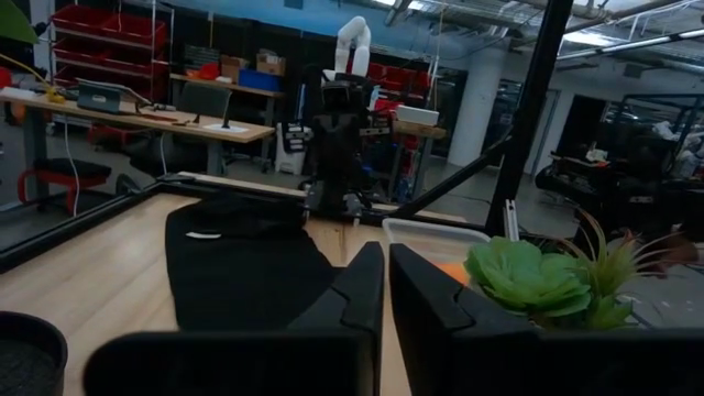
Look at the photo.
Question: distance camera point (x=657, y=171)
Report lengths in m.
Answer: 0.7 m

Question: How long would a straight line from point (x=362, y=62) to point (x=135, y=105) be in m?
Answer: 1.5 m

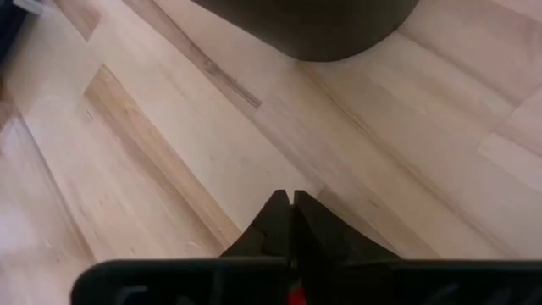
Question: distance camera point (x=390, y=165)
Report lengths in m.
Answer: 0.1 m

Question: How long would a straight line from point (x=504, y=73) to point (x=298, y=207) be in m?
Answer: 0.1 m

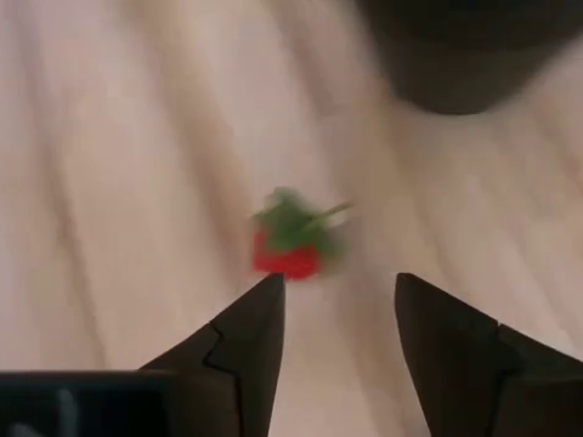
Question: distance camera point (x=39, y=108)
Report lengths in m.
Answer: 0.2 m

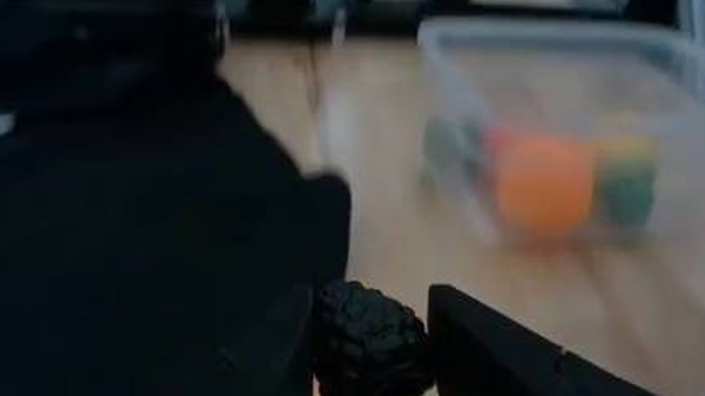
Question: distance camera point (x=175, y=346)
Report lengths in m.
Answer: 0.2 m

